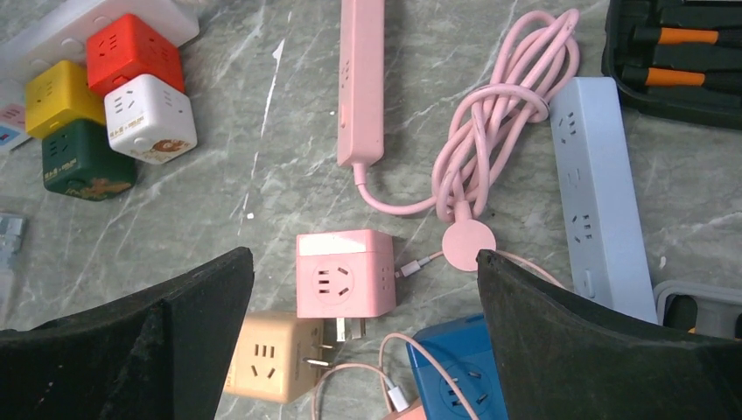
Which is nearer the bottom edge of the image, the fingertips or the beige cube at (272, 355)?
the beige cube at (272, 355)

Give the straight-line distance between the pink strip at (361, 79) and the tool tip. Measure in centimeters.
18.1 centimeters

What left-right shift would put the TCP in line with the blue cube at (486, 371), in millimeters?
70 millimeters right

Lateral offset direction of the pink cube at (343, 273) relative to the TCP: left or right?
left

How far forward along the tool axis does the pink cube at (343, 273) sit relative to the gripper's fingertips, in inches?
2.0 inches

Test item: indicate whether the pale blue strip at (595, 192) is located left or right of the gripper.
right

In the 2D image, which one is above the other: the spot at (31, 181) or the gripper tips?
the spot at (31, 181)

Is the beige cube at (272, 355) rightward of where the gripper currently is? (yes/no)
no

